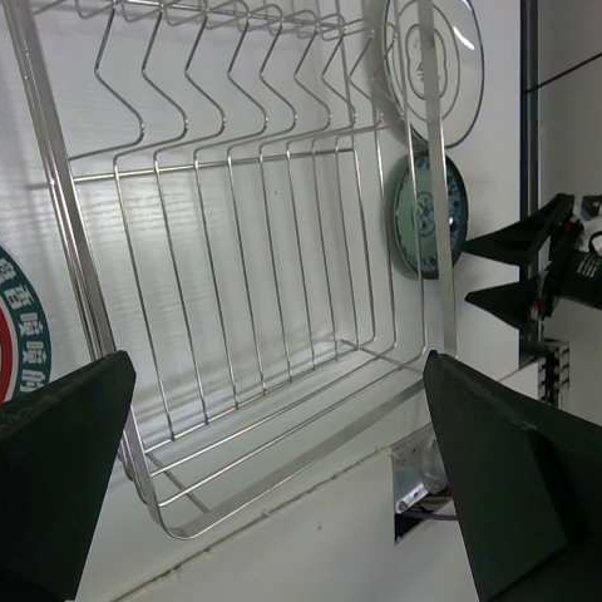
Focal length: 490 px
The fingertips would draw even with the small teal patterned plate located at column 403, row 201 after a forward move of 36.1 cm.
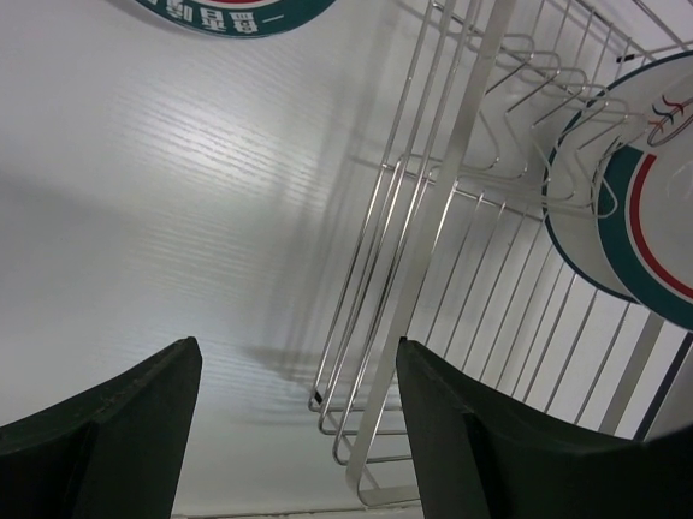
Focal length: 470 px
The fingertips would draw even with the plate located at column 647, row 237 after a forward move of 17.4 cm.
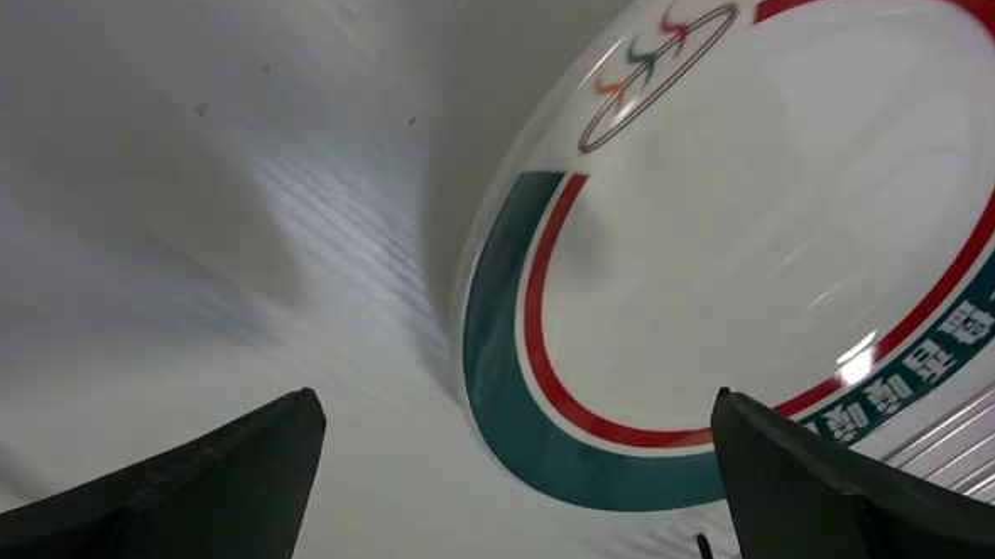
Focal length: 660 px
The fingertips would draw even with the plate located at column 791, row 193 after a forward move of 5.9 cm.
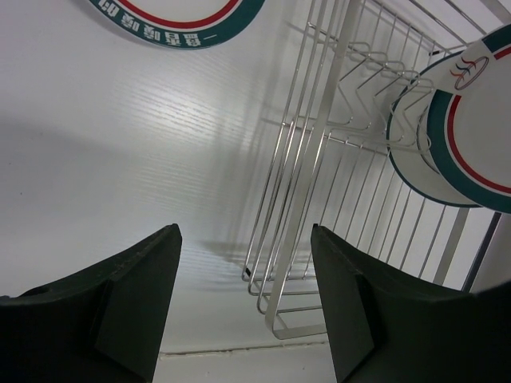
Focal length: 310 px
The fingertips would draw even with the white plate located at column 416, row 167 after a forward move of 21.1 cm.
